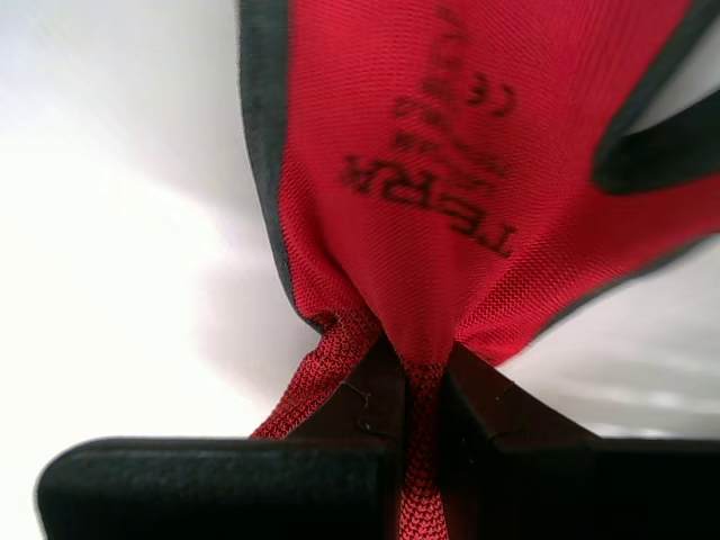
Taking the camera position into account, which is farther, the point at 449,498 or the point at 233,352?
the point at 233,352

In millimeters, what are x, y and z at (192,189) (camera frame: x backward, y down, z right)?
(-137, -25, -52)

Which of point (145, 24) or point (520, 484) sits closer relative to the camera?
point (520, 484)

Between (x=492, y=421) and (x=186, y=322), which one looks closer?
(x=492, y=421)

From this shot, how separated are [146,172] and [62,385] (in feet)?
0.278

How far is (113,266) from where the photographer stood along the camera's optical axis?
0.143m

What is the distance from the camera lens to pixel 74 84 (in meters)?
0.125

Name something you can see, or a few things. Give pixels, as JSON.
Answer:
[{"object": "red glove", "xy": [473, 169]}]

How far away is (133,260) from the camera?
0.469ft

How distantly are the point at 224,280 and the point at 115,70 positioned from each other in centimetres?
6.9

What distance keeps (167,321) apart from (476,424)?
0.399ft

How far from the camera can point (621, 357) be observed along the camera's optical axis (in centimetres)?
17.1

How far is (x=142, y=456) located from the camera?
0.034 meters

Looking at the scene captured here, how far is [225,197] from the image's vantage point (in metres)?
0.139

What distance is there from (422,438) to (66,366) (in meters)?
0.135

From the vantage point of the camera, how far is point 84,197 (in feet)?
0.444

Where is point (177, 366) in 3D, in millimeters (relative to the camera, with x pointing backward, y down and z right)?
(-157, 35, -65)

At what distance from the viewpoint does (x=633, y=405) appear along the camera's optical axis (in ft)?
0.586
